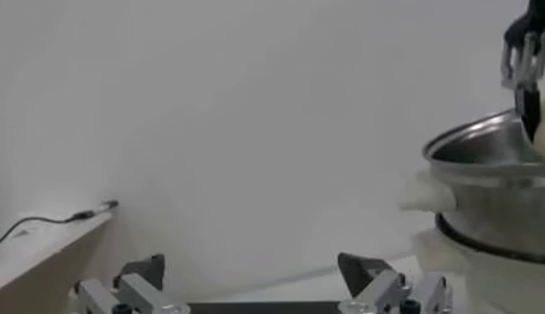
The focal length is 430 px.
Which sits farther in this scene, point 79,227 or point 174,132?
point 174,132

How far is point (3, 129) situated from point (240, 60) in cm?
49.1

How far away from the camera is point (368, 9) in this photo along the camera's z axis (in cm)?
70.8

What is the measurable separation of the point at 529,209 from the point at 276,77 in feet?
1.604

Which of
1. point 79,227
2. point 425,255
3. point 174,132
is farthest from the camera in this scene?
point 174,132

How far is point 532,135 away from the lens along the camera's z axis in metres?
0.452

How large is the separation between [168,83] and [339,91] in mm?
297

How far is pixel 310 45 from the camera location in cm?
72.3

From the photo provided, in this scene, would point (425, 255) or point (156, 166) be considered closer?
point (425, 255)

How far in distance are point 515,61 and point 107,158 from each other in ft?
2.131

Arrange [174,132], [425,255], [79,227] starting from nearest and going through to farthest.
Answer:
[425,255], [79,227], [174,132]

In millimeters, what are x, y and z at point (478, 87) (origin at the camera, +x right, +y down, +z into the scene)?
(317, -107, 705)

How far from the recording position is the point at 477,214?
35.1 centimetres

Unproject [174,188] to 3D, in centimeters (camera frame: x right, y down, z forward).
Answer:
(-17.9, 5.6, 77.8)

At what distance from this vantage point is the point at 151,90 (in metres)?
0.761

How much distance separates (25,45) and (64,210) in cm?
32.3

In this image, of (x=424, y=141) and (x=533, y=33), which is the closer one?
(x=533, y=33)

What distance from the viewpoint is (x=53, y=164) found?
2.619 ft

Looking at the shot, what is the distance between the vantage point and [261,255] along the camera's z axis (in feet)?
2.551

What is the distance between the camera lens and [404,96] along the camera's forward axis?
719 mm

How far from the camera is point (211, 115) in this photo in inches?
29.72

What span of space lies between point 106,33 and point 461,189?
0.649 metres

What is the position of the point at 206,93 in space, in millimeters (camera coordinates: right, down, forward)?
(-117, -111, 751)
